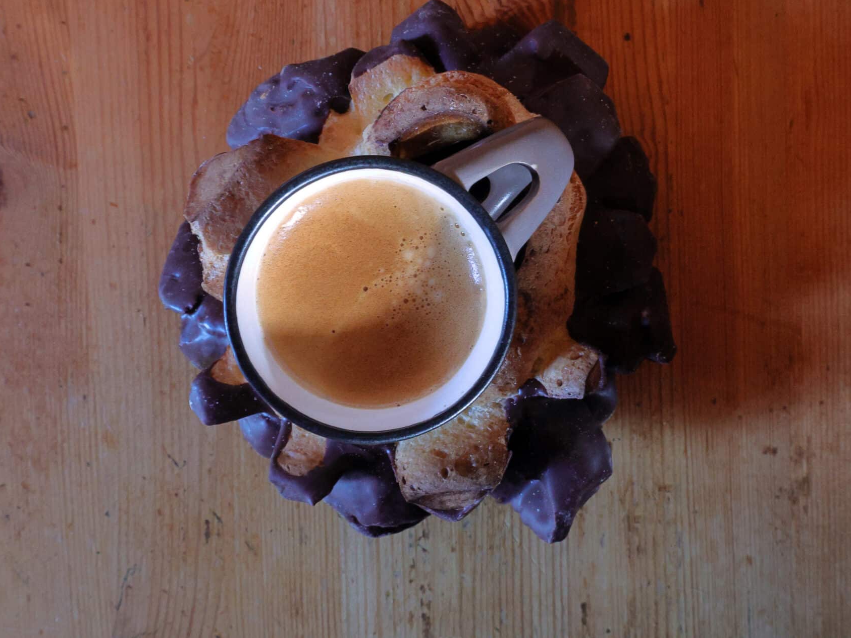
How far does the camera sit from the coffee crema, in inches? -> 8.5 in
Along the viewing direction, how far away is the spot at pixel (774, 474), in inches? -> 11.2 in
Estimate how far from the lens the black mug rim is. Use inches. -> 7.5 in
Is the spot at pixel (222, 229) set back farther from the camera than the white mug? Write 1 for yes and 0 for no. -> 1
